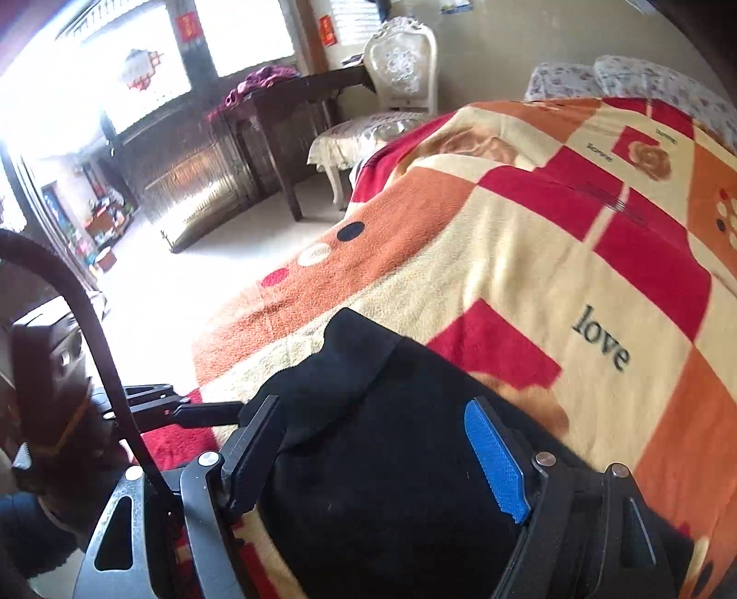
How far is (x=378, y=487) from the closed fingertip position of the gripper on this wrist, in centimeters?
4.1

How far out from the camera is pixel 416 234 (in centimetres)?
27.0

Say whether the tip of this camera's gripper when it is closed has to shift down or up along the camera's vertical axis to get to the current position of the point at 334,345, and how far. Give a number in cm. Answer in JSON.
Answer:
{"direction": "up", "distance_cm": 2.4}

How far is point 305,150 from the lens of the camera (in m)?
1.97

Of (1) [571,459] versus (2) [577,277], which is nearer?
(1) [571,459]

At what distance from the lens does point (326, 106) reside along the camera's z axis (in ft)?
5.78

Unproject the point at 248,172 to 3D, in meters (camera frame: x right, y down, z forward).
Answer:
(-0.911, -1.157, 1.761)

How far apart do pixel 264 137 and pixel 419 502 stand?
1480 mm

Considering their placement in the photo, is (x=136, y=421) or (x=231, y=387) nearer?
(x=136, y=421)

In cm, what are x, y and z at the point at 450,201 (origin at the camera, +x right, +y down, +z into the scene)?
(8.3, -13.1, 26.8)

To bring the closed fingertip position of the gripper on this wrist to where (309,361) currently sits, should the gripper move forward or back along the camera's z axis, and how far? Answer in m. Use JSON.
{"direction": "forward", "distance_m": 0.057}

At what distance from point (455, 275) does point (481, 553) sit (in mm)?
208

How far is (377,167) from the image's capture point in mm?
497

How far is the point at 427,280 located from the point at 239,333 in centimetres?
17.9

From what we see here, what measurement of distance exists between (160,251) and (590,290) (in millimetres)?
2642

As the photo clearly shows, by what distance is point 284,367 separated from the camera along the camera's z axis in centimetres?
21.5

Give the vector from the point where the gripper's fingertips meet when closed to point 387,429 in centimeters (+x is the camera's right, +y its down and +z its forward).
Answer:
(0.8, 1.7, 1.3)

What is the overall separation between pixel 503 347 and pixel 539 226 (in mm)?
121

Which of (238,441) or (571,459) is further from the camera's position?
(571,459)

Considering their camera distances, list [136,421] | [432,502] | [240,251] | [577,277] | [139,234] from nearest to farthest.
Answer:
1. [432,502]
2. [136,421]
3. [577,277]
4. [240,251]
5. [139,234]

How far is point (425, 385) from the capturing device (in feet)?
0.51

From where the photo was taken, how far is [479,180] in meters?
0.26

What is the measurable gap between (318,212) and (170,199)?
1.24 m

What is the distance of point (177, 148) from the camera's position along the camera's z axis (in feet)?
4.54

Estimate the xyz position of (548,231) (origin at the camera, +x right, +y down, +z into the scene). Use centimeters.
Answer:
(15.5, -8.4, 20.3)

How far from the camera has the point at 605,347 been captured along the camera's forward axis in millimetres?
154

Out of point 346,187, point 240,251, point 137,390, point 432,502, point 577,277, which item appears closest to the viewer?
point 432,502
